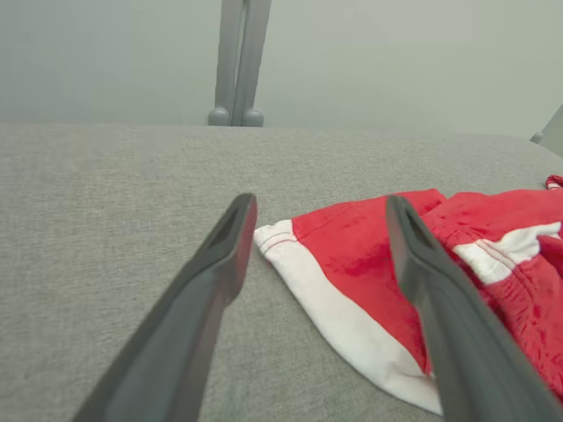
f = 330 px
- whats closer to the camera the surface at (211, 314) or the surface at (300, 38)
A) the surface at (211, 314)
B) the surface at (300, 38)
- A
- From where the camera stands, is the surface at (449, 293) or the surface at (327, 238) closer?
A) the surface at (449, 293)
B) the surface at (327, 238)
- A
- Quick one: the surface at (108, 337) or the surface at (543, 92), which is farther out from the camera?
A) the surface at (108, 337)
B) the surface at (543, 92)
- B
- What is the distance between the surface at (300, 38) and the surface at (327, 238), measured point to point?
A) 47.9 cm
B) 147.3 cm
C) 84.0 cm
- A
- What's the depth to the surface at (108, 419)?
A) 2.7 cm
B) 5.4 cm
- B
